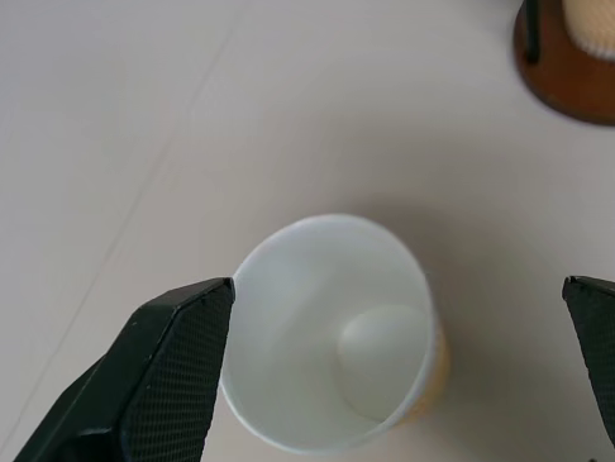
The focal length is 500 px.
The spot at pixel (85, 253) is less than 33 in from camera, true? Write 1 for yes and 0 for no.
1
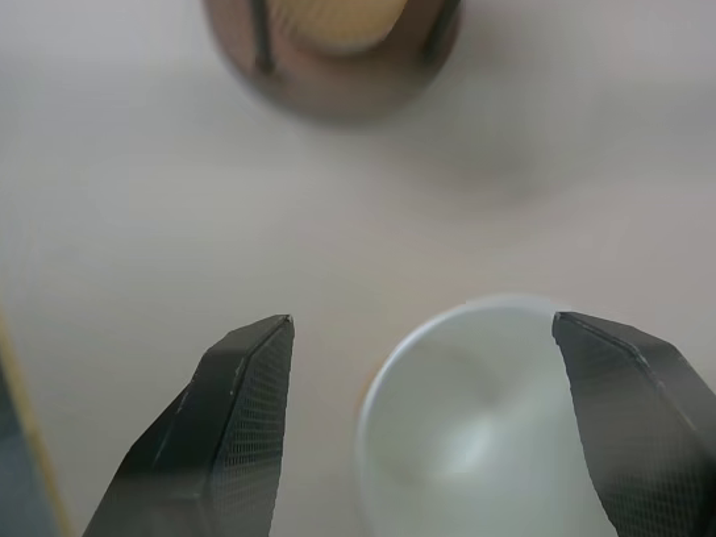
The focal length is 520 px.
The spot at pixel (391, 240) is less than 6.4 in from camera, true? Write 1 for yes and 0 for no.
0
